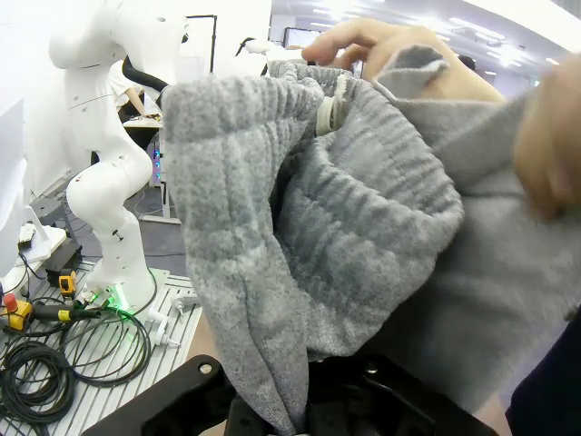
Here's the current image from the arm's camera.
How far is the point at <34, 295> from me, looking through this camera? Round it.
72 centimeters
How far is the point at <217, 61> from me, looking through this camera? Round it.
227 centimeters
How far is the point at <147, 125> from me, looking through this camera? Round it.
208 centimeters
How far is the point at <86, 396> from me, looking through this camera? Round it.
53 centimeters
How far is the point at <215, 391> from me, looking through this camera? Round it.
8 centimeters
How far is the point at <146, 302> from me, looking through this camera? Round it.
79 centimeters
